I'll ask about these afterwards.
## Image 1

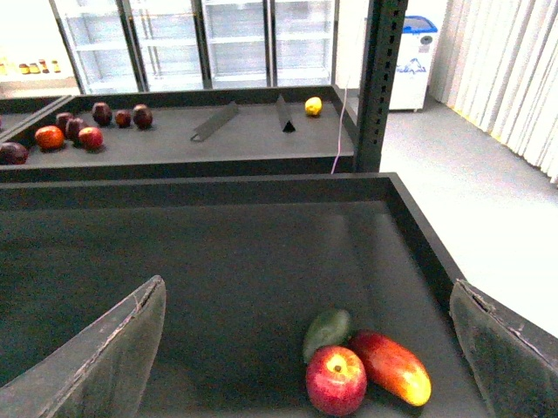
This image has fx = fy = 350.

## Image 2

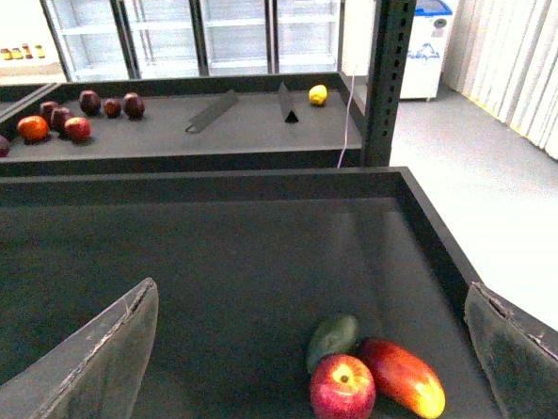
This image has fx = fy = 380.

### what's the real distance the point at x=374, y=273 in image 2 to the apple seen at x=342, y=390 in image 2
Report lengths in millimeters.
295

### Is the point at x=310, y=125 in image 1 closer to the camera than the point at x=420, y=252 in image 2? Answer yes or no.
no

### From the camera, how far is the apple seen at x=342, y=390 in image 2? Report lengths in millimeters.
430

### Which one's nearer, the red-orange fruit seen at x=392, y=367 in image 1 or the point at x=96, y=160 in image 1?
red-orange fruit seen at x=392, y=367 in image 1

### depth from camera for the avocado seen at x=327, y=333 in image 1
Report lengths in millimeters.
510

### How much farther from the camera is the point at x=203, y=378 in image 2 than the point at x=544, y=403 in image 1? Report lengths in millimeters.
448

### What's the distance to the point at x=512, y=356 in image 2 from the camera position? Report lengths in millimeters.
82

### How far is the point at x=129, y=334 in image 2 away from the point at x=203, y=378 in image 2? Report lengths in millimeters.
487

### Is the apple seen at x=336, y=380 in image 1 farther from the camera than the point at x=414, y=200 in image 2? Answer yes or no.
no

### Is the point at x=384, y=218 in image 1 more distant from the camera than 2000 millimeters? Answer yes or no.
no

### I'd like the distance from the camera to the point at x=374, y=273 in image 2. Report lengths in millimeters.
690

